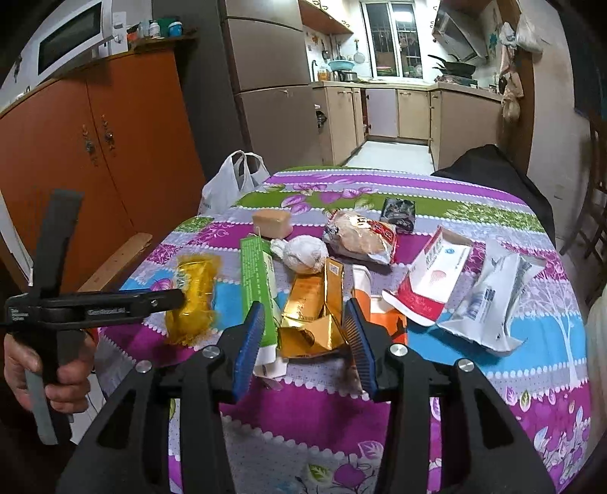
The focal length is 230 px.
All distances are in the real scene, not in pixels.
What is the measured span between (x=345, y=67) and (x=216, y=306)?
3348 millimetres

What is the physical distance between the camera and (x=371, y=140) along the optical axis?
9.437 ft

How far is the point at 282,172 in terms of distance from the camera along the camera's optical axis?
52.5 cm

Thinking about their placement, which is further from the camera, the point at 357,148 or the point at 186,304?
the point at 357,148

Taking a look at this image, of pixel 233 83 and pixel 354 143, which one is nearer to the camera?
pixel 233 83

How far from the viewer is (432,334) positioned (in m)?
0.172

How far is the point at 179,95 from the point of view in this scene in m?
0.723

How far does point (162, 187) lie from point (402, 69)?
11.633 ft

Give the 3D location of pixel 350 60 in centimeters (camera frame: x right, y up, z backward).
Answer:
(66.2, 280.7, -252.1)

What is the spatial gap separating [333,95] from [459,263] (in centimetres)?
182.2

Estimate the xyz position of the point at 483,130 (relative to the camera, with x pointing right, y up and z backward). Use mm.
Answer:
(1171, 802, -1041)

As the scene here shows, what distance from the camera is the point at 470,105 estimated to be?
3.249 ft

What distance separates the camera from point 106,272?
502mm

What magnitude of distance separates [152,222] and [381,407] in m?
0.942

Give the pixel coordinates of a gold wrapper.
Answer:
(315, 315)

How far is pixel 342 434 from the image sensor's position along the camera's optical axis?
12.3 centimetres

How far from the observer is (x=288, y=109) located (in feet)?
3.177

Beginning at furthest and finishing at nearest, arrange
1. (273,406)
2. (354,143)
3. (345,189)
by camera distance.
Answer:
(354,143) > (345,189) > (273,406)
